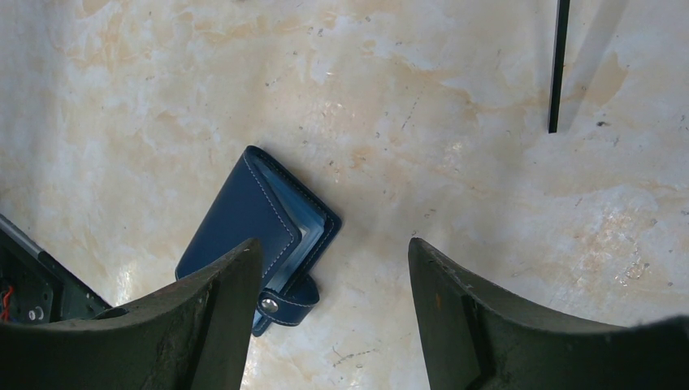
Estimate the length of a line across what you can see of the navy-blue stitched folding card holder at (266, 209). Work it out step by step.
Physical size ≈ 8.0 cm
Edges: (211, 207), (315, 284)
Size in the image = √((315 − 211)² + (284 − 207)²) = 129 px
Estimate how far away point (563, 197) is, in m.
0.156
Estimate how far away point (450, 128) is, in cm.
17.3
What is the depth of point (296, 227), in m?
0.183
